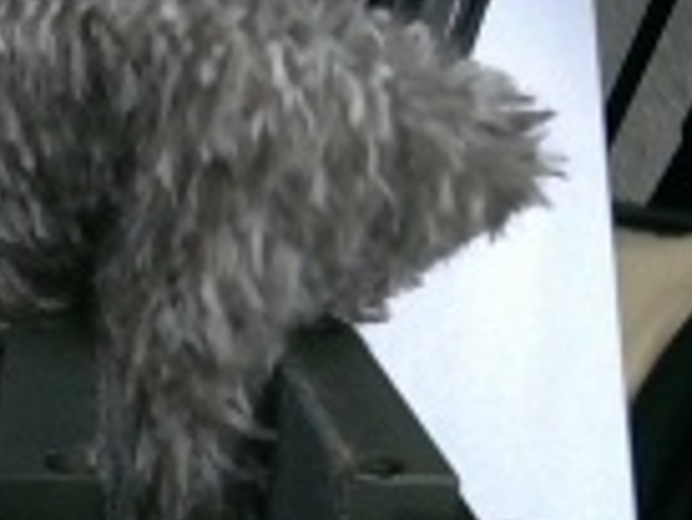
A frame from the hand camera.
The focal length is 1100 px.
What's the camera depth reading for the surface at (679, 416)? It's about 15.3 inches away.
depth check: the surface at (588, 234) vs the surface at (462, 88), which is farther The surface at (588, 234) is the farther one.
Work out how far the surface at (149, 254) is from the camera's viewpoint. The surface at (149, 254) sits about 3.5 inches away.
